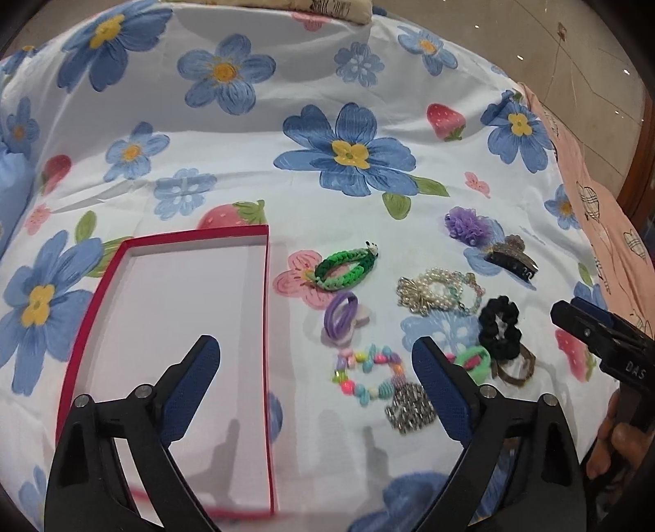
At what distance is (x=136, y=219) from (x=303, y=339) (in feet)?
1.04

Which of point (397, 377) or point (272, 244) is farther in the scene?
point (272, 244)

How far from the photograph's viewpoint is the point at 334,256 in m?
0.28

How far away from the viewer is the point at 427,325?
237mm

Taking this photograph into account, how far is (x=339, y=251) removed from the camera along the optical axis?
0.30m

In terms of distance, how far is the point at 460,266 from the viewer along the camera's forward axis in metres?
0.30

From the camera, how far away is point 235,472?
13.6 cm

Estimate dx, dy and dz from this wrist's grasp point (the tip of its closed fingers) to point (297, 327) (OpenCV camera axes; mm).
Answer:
(-16, 19, 100)

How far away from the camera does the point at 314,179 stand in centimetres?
38.5

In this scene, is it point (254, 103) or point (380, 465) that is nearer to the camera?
point (380, 465)

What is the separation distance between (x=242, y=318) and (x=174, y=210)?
229 millimetres

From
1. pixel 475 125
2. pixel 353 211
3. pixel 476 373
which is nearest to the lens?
pixel 476 373

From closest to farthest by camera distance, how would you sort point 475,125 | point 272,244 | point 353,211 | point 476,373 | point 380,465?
point 380,465 → point 476,373 → point 272,244 → point 353,211 → point 475,125

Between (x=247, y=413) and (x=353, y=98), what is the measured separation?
0.55 metres

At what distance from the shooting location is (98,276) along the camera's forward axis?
242 millimetres

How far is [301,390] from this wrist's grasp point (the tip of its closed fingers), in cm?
8.7

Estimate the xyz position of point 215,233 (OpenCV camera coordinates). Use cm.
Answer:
(-12.1, -4.3, 28.8)

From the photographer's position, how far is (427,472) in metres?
0.13

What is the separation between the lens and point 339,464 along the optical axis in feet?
0.48

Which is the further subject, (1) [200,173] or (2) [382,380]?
(1) [200,173]

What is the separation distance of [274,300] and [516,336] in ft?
0.89

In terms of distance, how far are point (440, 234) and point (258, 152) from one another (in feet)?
1.10

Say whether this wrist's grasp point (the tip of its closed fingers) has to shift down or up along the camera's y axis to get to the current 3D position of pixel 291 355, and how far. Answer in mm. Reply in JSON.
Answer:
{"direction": "down", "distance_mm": 40}

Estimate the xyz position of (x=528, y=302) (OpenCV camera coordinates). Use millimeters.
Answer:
(300, 46, 261)

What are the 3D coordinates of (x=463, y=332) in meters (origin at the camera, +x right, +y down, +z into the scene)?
(0.158, 0.067, 0.233)

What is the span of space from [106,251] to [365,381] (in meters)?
0.37

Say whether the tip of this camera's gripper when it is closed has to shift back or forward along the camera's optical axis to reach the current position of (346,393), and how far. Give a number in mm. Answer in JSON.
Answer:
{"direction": "forward", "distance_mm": 58}
